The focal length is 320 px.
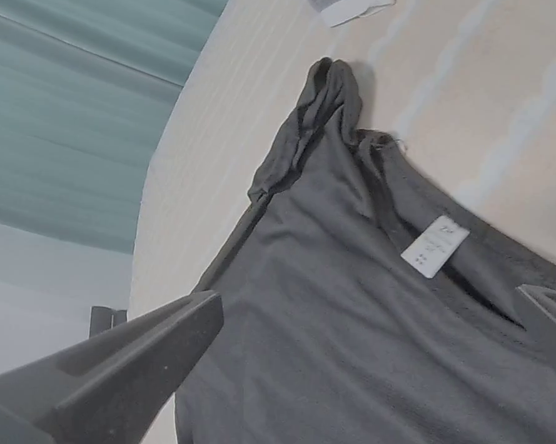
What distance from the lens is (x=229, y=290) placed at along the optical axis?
40.7 cm

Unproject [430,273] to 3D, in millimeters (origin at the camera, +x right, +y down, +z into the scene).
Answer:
(75, 29, 155)

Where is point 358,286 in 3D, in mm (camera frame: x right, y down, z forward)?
(50, 43, 209)

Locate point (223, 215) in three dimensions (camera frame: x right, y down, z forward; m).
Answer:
(-0.078, -0.008, 0.481)

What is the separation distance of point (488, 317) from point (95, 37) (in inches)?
71.86

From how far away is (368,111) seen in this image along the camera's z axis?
238 mm

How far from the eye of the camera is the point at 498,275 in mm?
133

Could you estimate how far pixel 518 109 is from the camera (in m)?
0.130

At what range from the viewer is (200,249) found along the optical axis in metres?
0.549

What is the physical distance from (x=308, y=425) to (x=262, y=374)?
7.9cm

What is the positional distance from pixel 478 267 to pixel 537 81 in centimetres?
10.2

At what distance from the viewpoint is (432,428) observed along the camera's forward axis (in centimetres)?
14.9

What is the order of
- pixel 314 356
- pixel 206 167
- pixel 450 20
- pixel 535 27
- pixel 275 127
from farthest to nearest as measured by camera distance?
pixel 206 167, pixel 275 127, pixel 314 356, pixel 450 20, pixel 535 27

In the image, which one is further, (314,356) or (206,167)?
(206,167)

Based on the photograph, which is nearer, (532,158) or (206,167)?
(532,158)

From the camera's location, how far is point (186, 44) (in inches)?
57.67

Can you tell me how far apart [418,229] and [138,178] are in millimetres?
2212

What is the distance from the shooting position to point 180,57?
59.64 inches

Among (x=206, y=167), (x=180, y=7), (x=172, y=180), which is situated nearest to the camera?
(x=206, y=167)

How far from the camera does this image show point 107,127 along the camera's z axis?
70.15 inches

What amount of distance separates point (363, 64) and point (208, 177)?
396 mm

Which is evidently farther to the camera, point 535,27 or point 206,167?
point 206,167

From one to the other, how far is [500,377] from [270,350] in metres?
0.209
